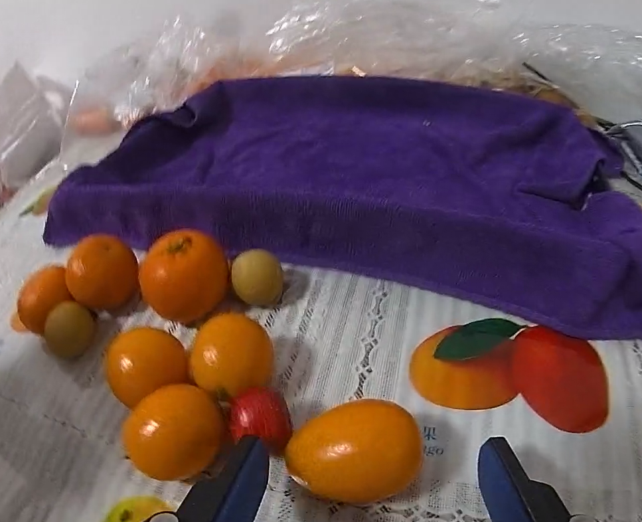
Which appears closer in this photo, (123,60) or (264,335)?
(264,335)

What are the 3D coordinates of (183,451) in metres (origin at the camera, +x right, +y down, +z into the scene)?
(-0.045, 0.058, 0.115)

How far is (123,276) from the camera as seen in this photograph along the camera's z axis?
0.19 metres

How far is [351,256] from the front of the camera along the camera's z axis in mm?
189

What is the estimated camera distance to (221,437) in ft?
0.40

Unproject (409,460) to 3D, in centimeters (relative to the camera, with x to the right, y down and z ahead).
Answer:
(2.4, 5.5, 10.2)

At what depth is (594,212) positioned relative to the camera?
0.18 m

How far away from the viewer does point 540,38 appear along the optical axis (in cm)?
27.9

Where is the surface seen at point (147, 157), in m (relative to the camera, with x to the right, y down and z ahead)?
(-0.138, -0.086, 0.299)

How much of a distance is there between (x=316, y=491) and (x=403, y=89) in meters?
0.32

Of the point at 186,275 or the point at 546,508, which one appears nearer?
the point at 546,508

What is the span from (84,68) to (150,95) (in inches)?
11.31

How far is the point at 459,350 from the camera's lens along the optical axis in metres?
0.15

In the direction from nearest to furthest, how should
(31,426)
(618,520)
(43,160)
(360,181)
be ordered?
(618,520), (31,426), (360,181), (43,160)

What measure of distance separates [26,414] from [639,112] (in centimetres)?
51.9

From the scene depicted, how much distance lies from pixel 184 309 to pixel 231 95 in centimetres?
27.7

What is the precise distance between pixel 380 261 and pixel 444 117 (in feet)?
0.64

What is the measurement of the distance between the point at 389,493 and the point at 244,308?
0.11 m

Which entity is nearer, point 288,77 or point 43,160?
point 288,77

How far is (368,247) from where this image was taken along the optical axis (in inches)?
7.22

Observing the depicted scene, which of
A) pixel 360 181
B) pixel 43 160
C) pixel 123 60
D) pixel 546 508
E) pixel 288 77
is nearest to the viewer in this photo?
pixel 546 508

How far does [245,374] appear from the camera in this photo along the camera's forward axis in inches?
5.32

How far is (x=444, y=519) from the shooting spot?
105mm
